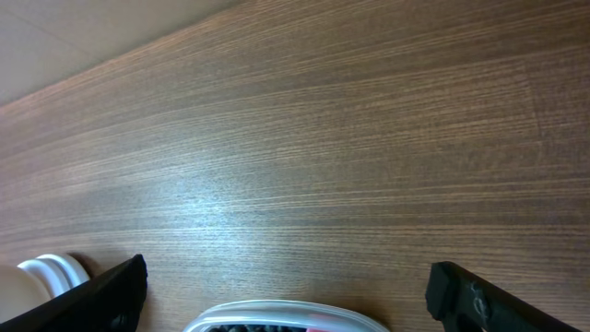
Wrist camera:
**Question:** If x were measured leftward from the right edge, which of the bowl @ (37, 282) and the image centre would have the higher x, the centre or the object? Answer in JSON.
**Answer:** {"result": "the object"}

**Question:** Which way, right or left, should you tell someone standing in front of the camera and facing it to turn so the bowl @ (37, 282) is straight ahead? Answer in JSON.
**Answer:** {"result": "right"}

